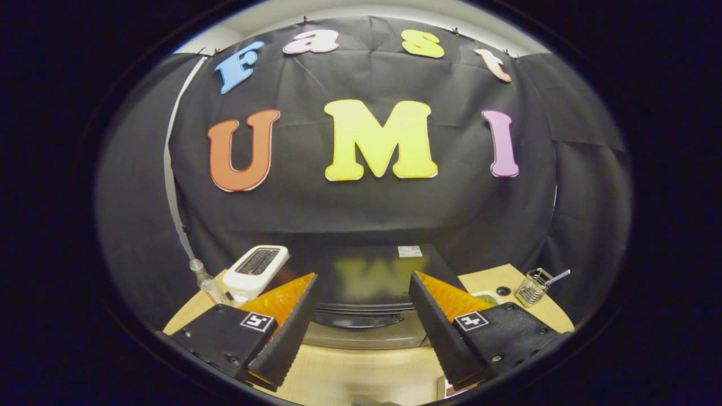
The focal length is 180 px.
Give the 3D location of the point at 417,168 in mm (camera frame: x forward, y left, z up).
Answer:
(545, -162, 132)

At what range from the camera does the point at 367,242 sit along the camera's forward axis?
22.05 inches

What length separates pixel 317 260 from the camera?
1.164ft

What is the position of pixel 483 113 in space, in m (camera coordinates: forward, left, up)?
(0.480, -0.438, 0.394)

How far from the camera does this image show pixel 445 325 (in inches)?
2.60

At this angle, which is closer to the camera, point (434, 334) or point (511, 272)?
point (434, 334)

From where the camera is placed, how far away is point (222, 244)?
52.4cm

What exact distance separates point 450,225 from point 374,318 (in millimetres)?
464

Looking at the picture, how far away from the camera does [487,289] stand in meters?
0.401

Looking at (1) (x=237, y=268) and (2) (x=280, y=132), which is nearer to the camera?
(1) (x=237, y=268)

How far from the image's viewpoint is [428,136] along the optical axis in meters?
0.532

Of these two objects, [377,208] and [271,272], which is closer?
[271,272]

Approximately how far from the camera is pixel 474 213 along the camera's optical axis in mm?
559

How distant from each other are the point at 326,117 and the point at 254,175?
32.6 cm

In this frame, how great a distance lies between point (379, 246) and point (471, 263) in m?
0.451

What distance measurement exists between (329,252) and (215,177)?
1.811 feet

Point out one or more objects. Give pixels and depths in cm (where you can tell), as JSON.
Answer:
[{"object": "wire holder", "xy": [531, 287]}, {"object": "black toaster oven", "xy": [369, 276], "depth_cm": 29.2}, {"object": "small clear bottle", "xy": [204, 279]}, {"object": "plate", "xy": [486, 295], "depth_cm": 36.5}, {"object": "dark handle", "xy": [357, 321]}, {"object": "white pop-up toaster", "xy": [256, 272], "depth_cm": 34.1}]

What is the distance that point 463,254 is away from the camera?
1.912ft
